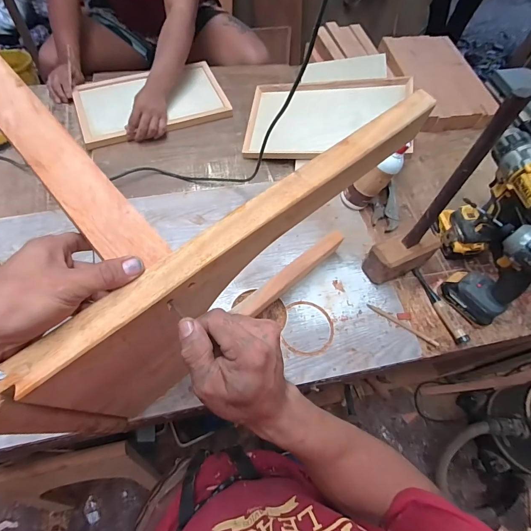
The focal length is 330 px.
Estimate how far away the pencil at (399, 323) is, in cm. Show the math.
Edges: (368, 304), (439, 346)
Real size parallel to the image plane ≈ 16.7 cm
Apparent size = √((439 - 368)² + (346 - 304)²) = 82 px
Depth = focal length × real size / apparent size = 330 × 16.7 / 82 = 67.2 cm
